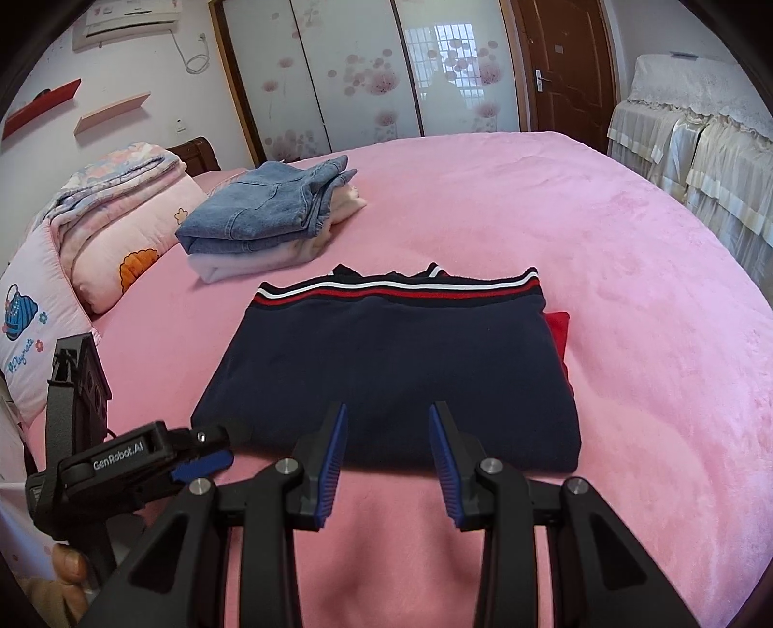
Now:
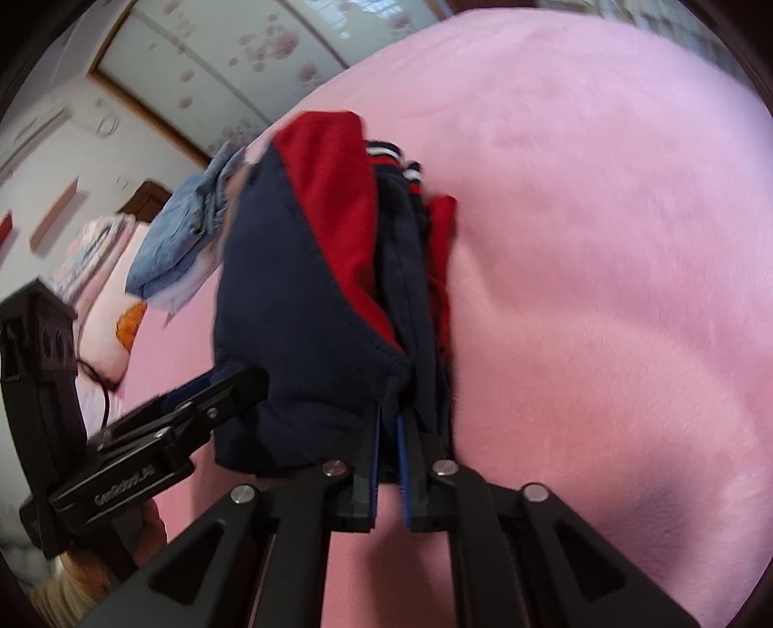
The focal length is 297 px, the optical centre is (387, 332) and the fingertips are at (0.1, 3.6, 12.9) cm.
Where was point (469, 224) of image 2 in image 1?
[579, 340]
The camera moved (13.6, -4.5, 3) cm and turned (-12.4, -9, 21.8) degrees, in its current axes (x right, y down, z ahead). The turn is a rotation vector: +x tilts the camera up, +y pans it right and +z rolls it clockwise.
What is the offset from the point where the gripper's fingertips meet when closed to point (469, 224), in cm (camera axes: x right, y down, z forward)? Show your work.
Same point in image 1: (579, 340)
Lens distortion: too large to triangulate
Depth by eye: about 14.8 cm
Right of the camera: about 4.4 cm
Down from the camera: about -5.8 cm
Offset = (right, down, depth) - fingertips = (4.4, -5.8, 14.8) - (0.1, 3.6, 12.9) = (4.3, -9.4, 1.9) cm
If I closed now, would that point be between the fingertips? no
